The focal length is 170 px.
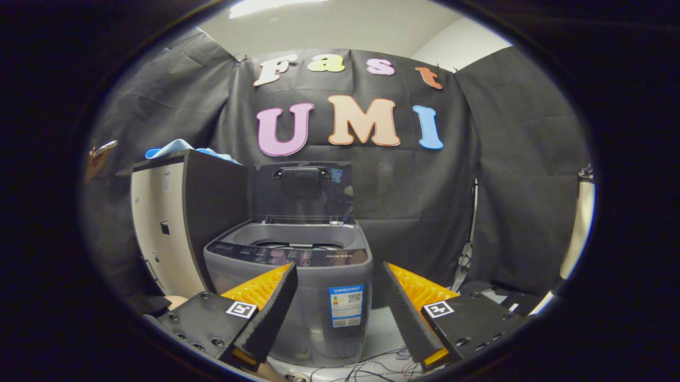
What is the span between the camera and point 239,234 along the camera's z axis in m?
0.409

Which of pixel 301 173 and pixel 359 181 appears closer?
pixel 301 173

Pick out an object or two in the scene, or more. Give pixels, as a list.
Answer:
- tall cabinet (180, 223)
- pale upright post (576, 233)
- grey top-loading washing machine (297, 276)

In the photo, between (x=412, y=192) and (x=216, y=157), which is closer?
(x=216, y=157)

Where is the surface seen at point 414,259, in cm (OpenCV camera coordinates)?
(37.5, 37.7, 81.8)

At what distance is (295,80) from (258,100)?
23.9cm

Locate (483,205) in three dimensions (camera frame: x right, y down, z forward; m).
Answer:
(0.883, 0.052, 0.846)

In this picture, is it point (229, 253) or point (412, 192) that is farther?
point (412, 192)

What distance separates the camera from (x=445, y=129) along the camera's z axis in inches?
31.64

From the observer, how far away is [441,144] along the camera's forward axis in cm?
79.7

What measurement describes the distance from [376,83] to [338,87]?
0.727ft

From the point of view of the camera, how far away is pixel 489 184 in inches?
31.05

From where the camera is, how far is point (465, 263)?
1.003 metres

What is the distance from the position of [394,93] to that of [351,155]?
1.638ft

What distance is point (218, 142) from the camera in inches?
27.71

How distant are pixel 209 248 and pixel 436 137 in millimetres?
1066

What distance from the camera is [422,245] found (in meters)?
0.815

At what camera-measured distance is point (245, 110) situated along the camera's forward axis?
734 millimetres
